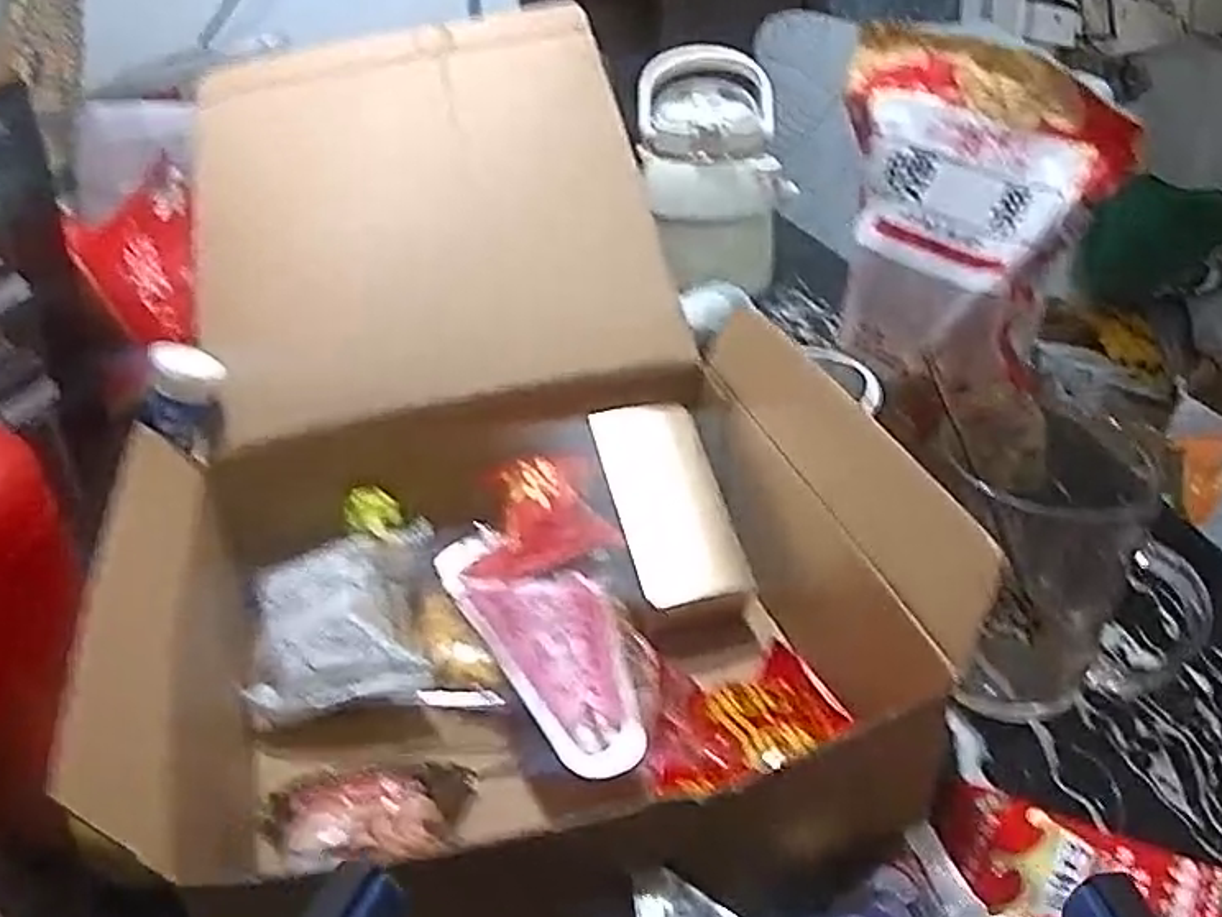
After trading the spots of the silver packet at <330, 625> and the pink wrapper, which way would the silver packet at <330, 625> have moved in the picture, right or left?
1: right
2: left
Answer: 1
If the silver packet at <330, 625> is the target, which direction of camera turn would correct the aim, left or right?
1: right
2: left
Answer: 2
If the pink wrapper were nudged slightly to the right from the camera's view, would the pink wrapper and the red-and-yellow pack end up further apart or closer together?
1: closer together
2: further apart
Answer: 1
